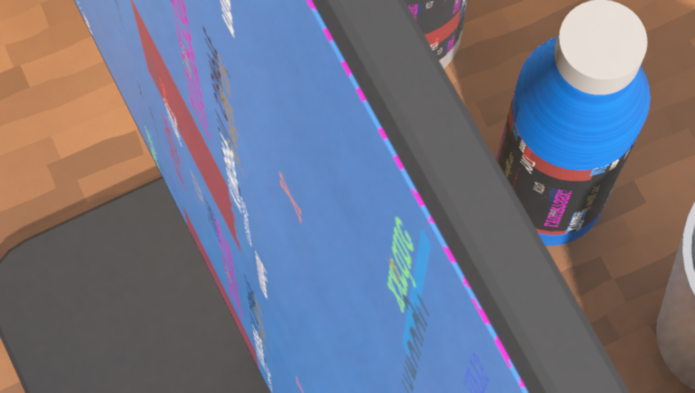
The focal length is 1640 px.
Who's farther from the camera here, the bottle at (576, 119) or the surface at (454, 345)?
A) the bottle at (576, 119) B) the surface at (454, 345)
A)
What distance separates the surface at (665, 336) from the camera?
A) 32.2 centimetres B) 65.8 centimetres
B)
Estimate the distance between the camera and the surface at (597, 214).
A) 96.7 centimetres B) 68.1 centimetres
B)
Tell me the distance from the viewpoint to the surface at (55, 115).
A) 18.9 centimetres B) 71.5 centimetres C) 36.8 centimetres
B)
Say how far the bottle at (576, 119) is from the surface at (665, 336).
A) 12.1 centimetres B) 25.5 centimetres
A)
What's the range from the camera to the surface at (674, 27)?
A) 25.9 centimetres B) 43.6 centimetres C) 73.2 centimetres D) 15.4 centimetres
C)
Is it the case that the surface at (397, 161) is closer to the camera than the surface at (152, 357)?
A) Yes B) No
A)
